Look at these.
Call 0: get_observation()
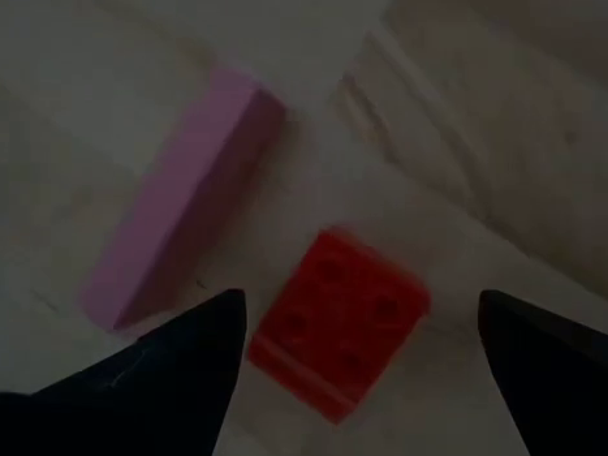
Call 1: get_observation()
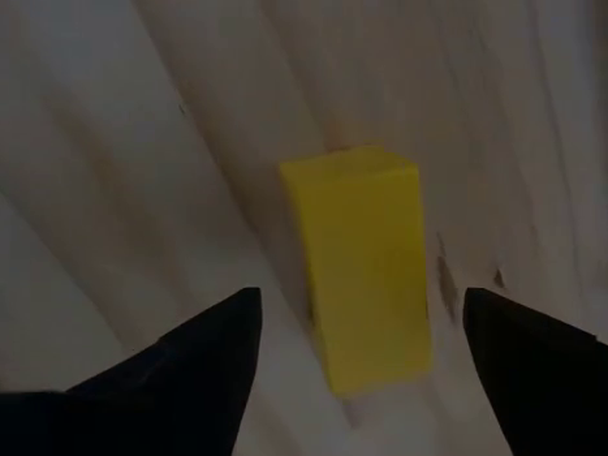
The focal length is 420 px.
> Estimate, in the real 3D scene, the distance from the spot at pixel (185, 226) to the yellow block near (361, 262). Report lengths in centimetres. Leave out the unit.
4.8
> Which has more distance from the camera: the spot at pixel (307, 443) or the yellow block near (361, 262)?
spot at pixel (307, 443)
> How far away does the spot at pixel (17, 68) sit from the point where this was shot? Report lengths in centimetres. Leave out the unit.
9.6
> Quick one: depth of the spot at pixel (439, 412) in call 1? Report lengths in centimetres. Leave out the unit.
15.2
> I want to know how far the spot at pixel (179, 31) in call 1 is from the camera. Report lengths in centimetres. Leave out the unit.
9.8
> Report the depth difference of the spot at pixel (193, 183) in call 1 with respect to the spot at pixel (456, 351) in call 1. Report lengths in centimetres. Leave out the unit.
-3.3
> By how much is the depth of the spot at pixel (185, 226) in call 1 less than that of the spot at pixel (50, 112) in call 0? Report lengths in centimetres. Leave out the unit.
3.5
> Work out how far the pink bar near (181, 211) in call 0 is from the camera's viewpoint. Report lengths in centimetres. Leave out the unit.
11.0
